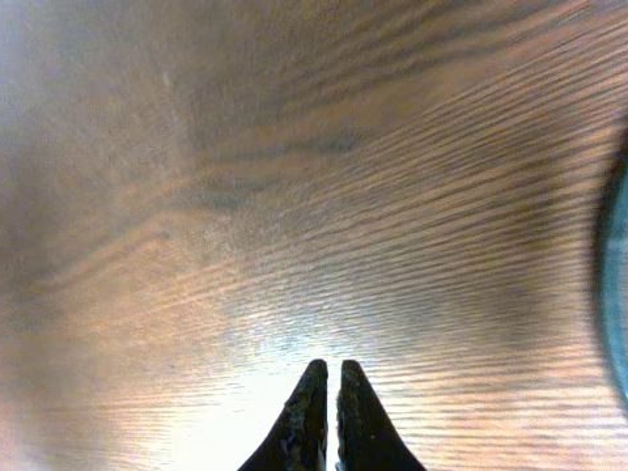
camera to the spot at pixel (x=582, y=395) distance pls
[inches] Round it. Don't use digits. -> four inches
How far off is the spot at pixel (x=21, y=241) from whoever took this picture in inches? Round it. Don't use digits. -> ten inches
Let me know how far beyond the spot at pixel (x=386, y=226) the spot at pixel (x=25, y=46) sits along the viewing direction. [inches] Round it. Don't use digits. -> four inches
Find the distance between the spot at pixel (x=264, y=30) and the camera. [inches] Round it. Don't use digits. -> five inches
